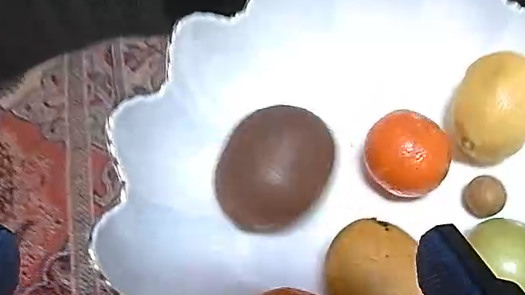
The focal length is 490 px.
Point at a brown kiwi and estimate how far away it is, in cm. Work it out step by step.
Position in the image: (275, 167)
Edges: (247, 231), (300, 108)
Apparent size = sqrt((300 - 247)**2 + (231 - 108)**2) = 134 px
Physical size ~ 6.3 cm
Distance = focal length * physical size / apparent size = 490 * 6.3 / 134 = 23.0 cm
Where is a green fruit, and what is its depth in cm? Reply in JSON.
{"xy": [513, 254], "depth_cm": 17.5}
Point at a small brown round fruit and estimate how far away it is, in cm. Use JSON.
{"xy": [484, 196], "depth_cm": 22.1}
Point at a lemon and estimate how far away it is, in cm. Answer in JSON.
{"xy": [499, 106], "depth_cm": 21.9}
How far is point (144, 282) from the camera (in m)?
0.190
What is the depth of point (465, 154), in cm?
25.3
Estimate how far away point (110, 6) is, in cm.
58.9
